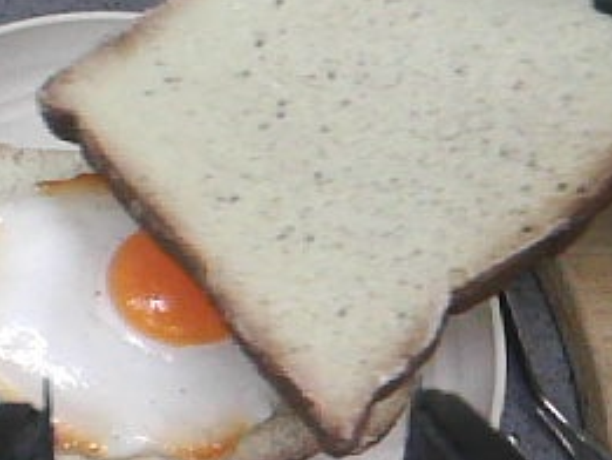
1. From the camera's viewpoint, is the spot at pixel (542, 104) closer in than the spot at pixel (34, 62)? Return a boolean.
True
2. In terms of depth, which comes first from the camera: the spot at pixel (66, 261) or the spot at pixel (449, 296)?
The spot at pixel (449, 296).
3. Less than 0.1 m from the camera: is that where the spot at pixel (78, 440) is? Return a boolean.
False
